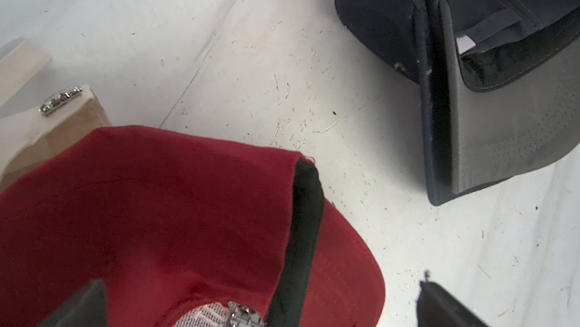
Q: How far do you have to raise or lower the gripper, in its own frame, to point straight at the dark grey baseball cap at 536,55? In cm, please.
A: up by 3.0 centimetres
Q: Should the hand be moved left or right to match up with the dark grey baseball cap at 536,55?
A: right
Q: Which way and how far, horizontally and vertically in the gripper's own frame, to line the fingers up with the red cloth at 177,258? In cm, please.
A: left by 4.2 centimetres; down by 3.3 centimetres
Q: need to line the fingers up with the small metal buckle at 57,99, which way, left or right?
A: left
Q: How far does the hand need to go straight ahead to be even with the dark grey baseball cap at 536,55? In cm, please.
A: approx. 15.3 centimetres
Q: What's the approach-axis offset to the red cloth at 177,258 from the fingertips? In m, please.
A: approx. 0.044 metres
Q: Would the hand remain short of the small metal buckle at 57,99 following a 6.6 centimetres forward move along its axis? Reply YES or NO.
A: YES
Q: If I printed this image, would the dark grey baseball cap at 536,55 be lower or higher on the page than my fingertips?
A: higher
